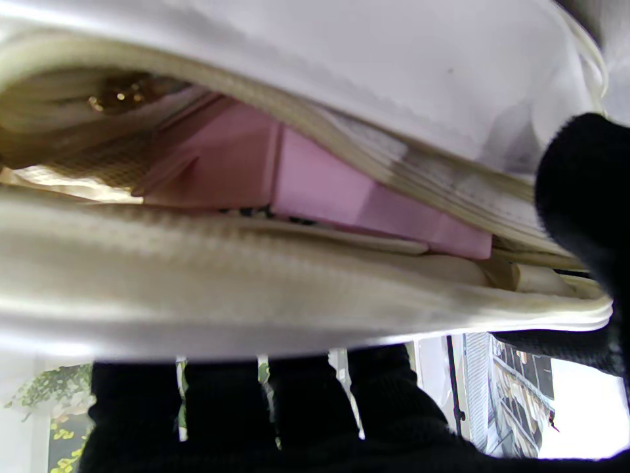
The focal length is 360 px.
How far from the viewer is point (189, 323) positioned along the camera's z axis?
0.065 meters

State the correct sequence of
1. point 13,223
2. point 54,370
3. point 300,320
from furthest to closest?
point 54,370
point 300,320
point 13,223

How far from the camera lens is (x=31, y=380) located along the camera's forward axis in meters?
0.498

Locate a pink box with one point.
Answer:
(292,186)

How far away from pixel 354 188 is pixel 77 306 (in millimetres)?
60

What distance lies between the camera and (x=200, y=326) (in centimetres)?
6.6

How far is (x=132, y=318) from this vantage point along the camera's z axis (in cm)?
6.0

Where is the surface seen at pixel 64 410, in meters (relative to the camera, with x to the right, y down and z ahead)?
(-0.384, 0.267, 0.526)

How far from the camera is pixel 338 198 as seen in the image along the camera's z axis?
0.081m

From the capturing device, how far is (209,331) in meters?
0.067

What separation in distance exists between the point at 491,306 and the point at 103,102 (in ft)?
0.341

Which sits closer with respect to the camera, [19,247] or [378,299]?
[19,247]

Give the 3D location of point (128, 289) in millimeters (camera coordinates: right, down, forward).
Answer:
(-32, 9, 59)

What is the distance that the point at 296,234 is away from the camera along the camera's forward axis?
0.251 ft

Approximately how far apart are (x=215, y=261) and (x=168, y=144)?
0.034 meters

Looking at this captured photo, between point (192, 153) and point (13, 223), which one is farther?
point (192, 153)

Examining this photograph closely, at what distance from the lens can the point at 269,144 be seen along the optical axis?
0.237 ft
